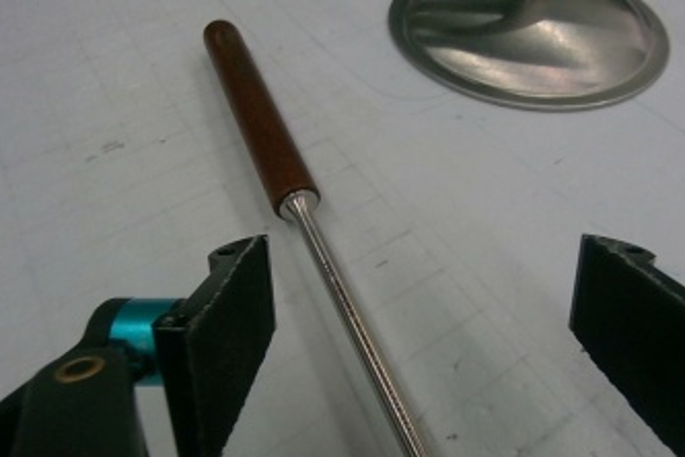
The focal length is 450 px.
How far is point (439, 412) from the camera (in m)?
0.128
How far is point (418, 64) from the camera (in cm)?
21.8
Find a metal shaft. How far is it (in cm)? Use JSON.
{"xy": [299, 200], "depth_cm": 15.1}
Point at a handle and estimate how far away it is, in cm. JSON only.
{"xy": [280, 167], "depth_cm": 15.3}
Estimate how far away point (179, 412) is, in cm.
6.7
